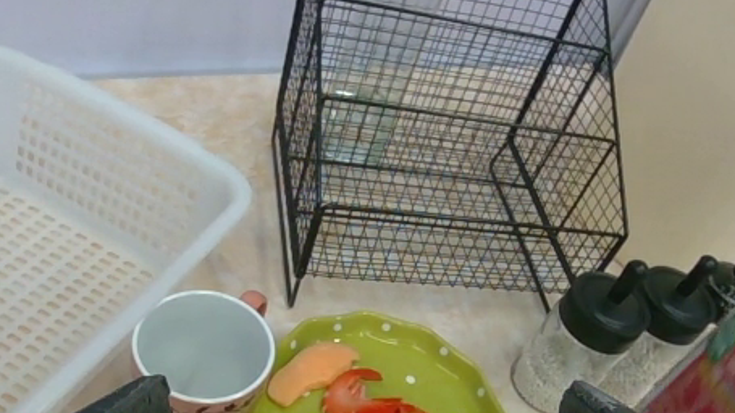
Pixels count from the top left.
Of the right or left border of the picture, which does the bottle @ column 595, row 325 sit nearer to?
right

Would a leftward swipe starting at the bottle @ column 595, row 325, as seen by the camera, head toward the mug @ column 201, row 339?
yes

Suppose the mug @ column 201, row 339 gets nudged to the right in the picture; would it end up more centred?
yes

